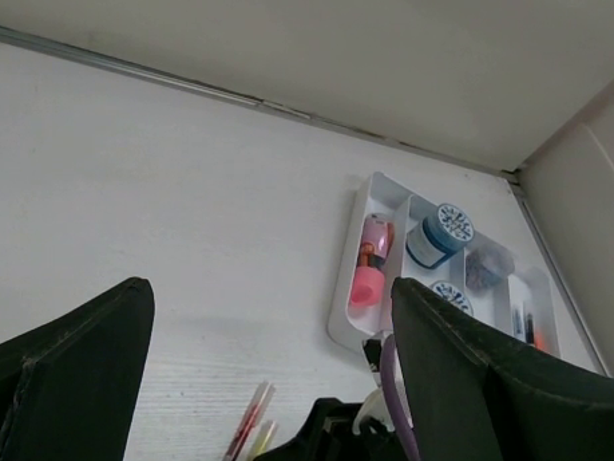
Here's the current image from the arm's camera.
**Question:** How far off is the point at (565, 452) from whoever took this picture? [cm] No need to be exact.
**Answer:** about 6 cm

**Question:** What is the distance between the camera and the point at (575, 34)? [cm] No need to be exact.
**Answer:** about 79 cm

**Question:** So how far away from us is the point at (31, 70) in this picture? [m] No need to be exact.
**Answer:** about 0.60 m

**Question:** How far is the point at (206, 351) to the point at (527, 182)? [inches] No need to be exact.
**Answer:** about 31 in

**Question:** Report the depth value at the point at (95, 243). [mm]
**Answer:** about 517 mm

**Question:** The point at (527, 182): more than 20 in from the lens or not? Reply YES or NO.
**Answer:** YES

